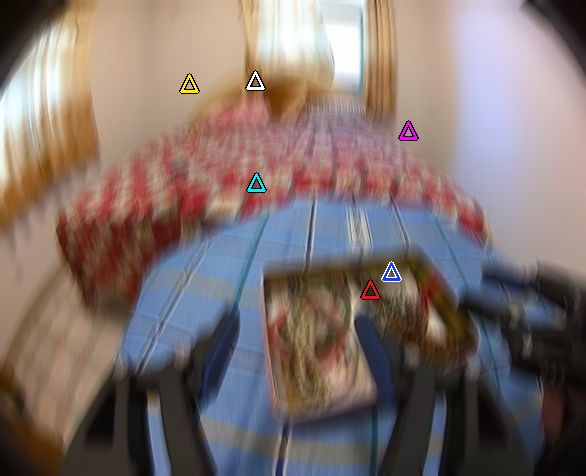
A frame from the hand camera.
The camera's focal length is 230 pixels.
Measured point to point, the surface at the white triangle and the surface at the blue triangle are 2249 millimetres apart.
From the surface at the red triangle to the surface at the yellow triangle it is 2640 millimetres.
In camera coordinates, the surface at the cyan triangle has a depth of 534 millimetres.
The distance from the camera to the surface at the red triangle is 248 millimetres.
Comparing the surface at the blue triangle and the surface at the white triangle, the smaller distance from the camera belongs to the surface at the blue triangle.
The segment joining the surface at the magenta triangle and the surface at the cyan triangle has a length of 2179 millimetres.
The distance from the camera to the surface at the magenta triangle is 1903 millimetres.
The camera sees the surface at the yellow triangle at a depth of 1698 millimetres.
